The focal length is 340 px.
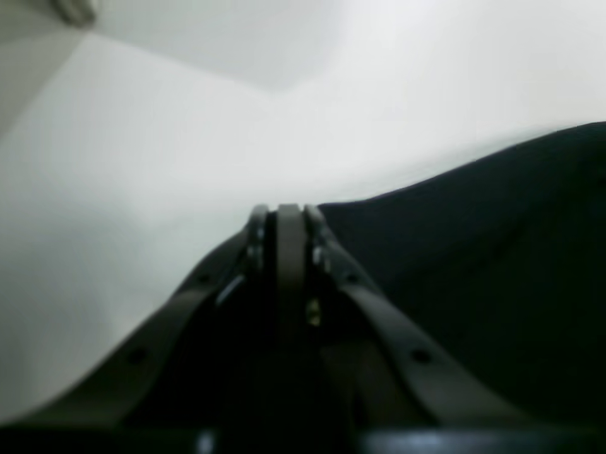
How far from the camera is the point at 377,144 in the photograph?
0.233 metres

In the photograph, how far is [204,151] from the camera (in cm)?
22.8

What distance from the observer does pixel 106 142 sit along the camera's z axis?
226 millimetres

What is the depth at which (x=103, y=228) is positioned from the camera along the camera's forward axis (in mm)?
216

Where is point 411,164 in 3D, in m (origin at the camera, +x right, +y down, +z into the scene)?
(0.070, -0.041, 0.229)

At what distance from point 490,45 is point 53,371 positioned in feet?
1.176

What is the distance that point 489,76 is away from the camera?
0.803ft

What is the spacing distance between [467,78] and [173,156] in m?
0.208

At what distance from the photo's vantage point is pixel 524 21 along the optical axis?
250mm

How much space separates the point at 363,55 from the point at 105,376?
9.91 inches

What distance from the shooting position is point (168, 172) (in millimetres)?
225

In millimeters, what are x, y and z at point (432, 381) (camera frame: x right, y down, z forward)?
(21, 26, 58)

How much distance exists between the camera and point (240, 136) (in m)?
0.230

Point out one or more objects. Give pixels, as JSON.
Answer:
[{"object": "black cloth", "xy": [533, 253]}]

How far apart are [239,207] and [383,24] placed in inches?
6.63
